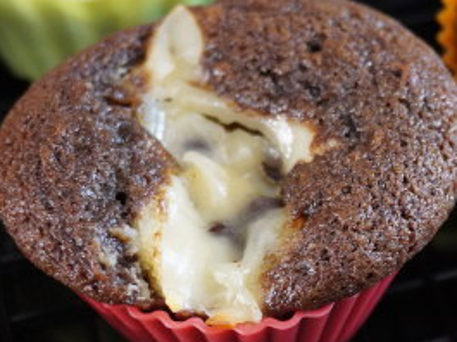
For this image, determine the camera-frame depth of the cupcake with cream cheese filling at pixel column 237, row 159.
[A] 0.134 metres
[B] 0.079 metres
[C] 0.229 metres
C
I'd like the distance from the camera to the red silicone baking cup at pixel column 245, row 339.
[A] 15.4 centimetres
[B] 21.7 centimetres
B
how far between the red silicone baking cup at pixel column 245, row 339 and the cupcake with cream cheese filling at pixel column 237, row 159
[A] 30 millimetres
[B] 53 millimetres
A
